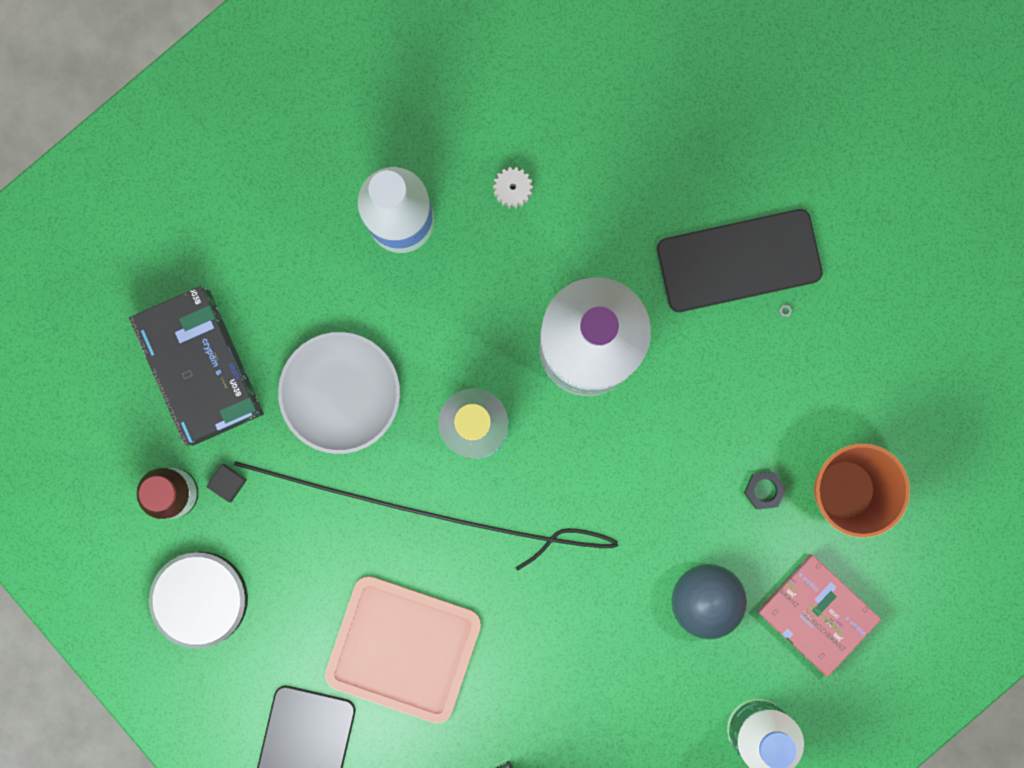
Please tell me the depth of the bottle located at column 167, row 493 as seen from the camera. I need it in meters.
around 2.03 meters
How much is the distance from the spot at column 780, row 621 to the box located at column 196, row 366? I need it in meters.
around 0.56 meters
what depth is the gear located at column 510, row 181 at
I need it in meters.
around 2.13 meters
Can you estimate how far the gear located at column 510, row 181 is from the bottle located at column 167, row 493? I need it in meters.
around 0.41 meters
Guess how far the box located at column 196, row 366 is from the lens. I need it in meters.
around 2.08 meters
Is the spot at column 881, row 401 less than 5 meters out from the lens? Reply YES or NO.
YES
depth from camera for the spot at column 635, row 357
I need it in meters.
around 1.90 meters
